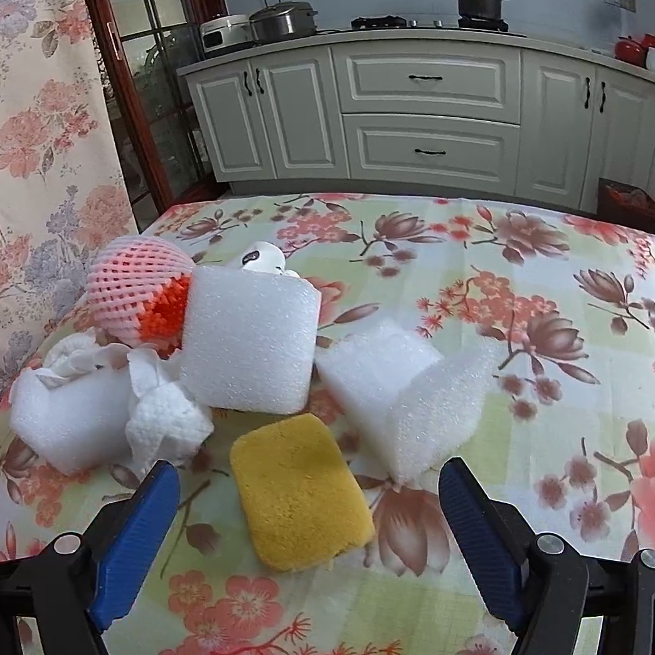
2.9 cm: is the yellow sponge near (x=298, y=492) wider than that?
Yes.
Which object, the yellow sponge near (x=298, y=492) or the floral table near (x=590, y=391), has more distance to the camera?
My answer is the floral table.
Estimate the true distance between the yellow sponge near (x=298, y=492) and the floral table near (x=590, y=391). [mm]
I'd say 181 mm.
